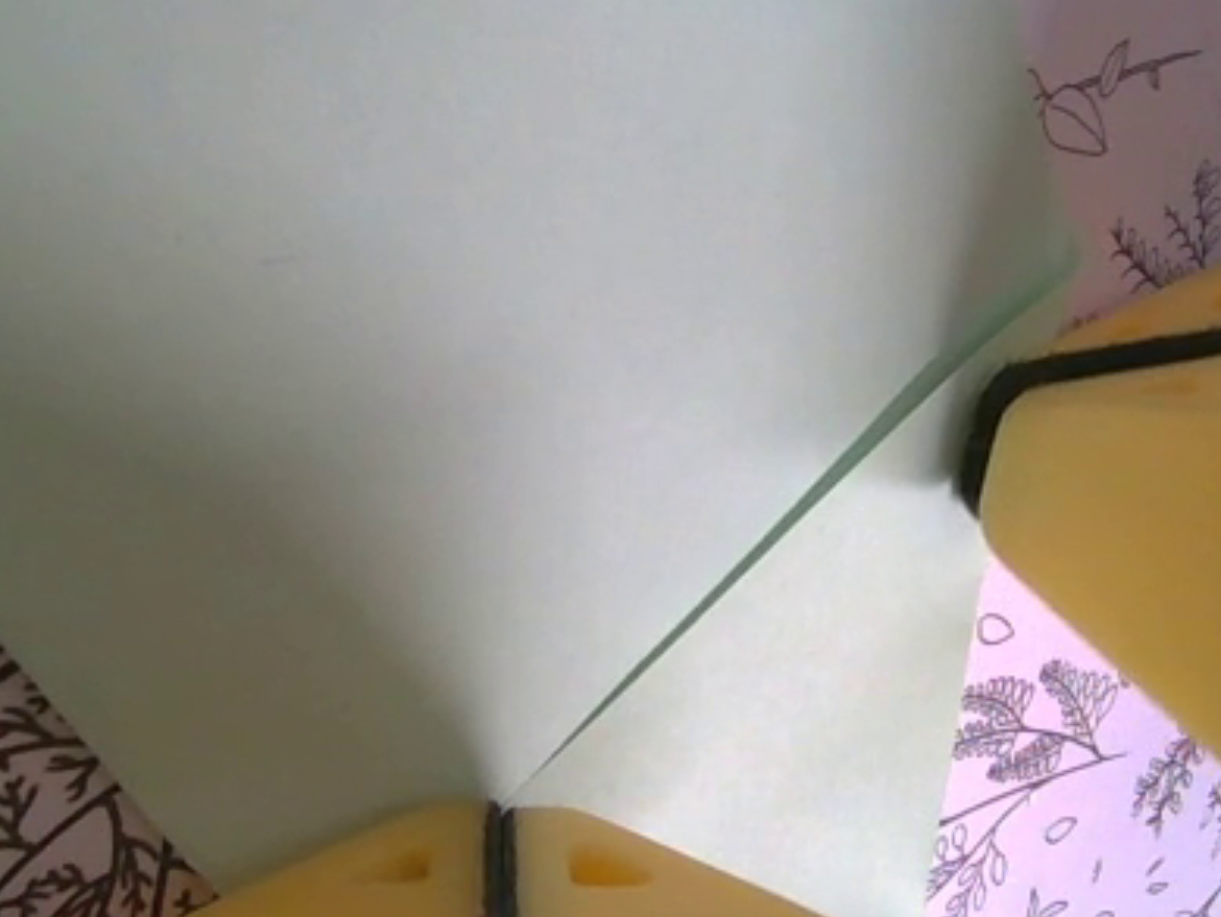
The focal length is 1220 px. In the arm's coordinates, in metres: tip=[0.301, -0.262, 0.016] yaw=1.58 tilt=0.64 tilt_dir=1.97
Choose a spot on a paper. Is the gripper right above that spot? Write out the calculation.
Paper: pixel (277, 201)
Where the gripper would land: (480, 853)
Offset right in the picture ~ -0.016 m
Offset up in the picture ~ 0.051 m
Picture right, in the arm's axes = (cos(yaw), sin(yaw)) = (cos(1.58), sin(1.58)) = (-0.009, 1.000)
Picture up, in the arm's axes = (-sin(yaw), cos(yaw)) = (-1.000, -0.009)
Move = offset right * picture right + offset up * picture up = -0.016 * (-0.009, 1.000) + 0.051 * (-1.000, -0.009) = (-0.051, -0.016) m
New position = tip + move = (0.301, -0.262) + (-0.051, -0.016) = (0.250, -0.278) m
Distance to move = sqrt((-0.051)**2 + (-0.016)**2) = 0.053 m
Lined up (within 0.02 m)? 0.053 >= 0.02, so no
